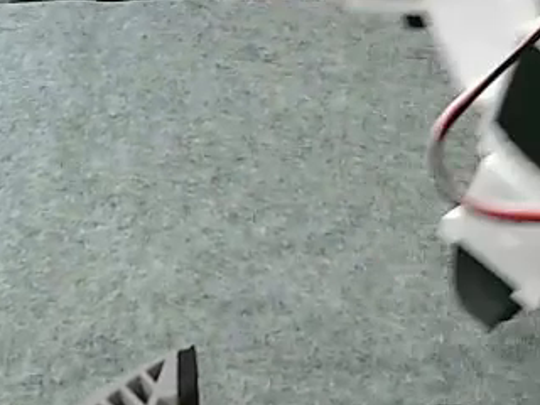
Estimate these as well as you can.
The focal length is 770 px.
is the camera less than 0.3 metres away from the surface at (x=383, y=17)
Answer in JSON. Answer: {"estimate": false}
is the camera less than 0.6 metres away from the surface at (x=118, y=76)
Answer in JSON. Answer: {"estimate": true}
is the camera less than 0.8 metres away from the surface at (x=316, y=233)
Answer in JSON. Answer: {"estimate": true}
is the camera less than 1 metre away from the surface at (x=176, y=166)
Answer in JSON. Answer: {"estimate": true}
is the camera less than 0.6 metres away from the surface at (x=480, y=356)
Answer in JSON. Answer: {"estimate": true}
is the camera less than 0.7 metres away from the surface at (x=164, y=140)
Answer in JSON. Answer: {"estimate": true}
